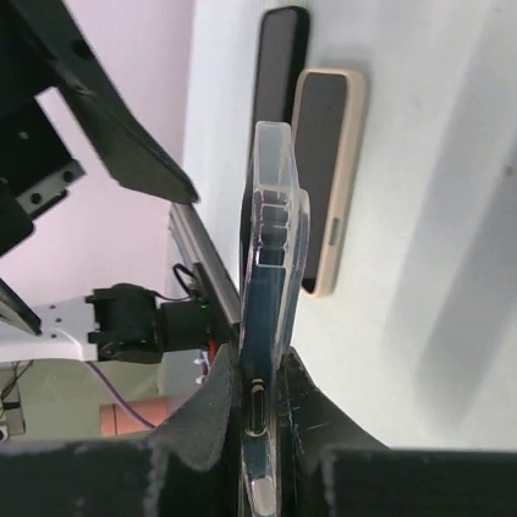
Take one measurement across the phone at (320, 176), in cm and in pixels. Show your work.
Real size: about 14.7 cm
Endpoints: (308, 293), (333, 68)
Size in the image = sqrt((333 - 308)^2 + (293 - 68)^2) = 226 px
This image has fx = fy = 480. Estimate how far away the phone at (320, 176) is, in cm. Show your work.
Distance from the camera = focal length * real size / size in the image = 480 * 14.7 / 226 = 31.2 cm
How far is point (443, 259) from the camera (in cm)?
23.3
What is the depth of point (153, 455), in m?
0.034
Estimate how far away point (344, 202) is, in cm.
30.6
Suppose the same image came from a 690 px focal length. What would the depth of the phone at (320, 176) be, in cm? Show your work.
Distance from the camera = focal length * real size / size in the image = 690 * 14.7 / 226 = 44.9 cm
